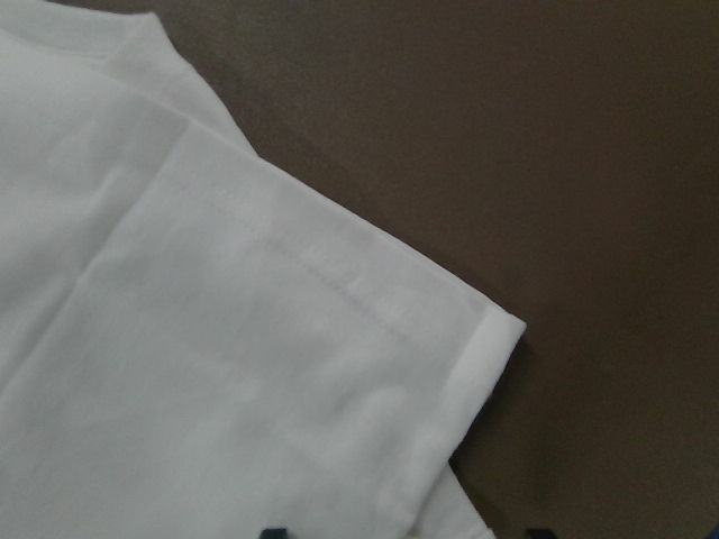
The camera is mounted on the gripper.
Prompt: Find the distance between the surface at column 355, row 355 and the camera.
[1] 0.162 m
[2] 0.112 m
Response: 1

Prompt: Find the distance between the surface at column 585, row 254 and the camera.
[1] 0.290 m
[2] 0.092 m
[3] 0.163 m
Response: 3

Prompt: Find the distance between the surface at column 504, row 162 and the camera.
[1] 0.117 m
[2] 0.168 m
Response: 2

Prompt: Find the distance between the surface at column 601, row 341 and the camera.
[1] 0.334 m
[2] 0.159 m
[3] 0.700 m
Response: 2

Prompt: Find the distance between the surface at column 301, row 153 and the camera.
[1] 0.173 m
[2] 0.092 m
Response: 1

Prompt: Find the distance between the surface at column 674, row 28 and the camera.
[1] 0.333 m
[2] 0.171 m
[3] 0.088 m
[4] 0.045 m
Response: 2

